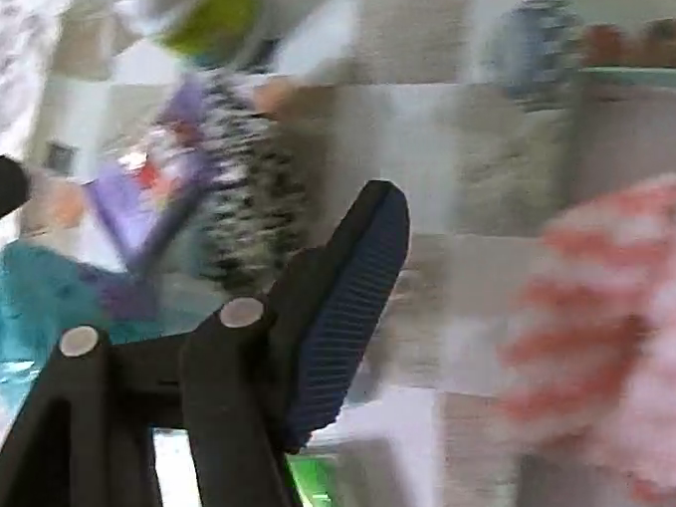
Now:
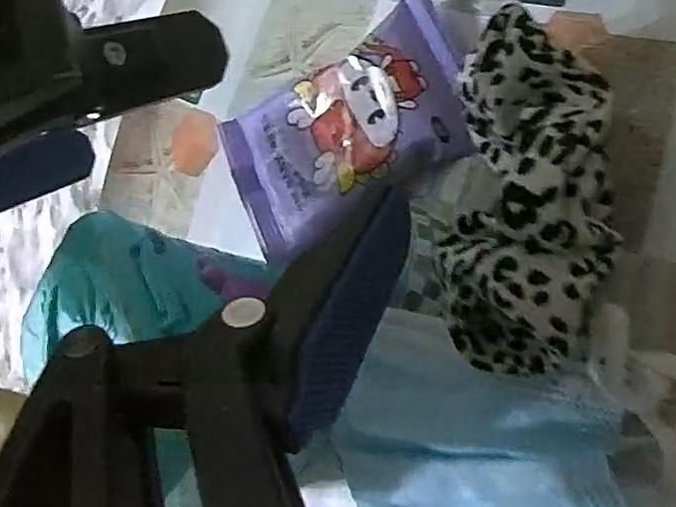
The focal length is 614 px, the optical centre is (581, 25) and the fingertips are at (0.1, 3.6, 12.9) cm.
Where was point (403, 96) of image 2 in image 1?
[187, 144]
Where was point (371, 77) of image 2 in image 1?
[165, 136]
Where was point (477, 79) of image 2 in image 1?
[209, 126]
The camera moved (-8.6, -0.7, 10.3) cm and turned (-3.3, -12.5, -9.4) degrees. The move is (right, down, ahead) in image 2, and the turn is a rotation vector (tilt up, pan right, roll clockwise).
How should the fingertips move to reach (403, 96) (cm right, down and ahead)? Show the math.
Same point in image 1: (187, 144)
Lens distortion: too large to triangulate
Depth by eye ≈ 19.0 cm
Right of the camera ≈ -5.7 cm
Down from the camera ≈ 2.3 cm
Offset = (right, down, depth) - fingertips = (-5.7, 2.3, 19.0) - (0.1, 3.6, 12.9) = (-5.8, -1.3, 6.1) cm
Would the fingertips close on that exact spot? no
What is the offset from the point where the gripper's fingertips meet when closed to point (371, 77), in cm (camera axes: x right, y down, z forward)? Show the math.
Same point in image 1: (165, 136)
Lens distortion: too large to triangulate
Depth by eye ≈ 19.2 cm
Right of the camera ≈ -6.9 cm
Down from the camera ≈ 1.7 cm
Offset = (right, down, depth) - fingertips = (-6.9, 1.7, 19.2) - (0.1, 3.6, 12.9) = (-7.0, -1.9, 6.3) cm
Would the fingertips close on that exact spot? no
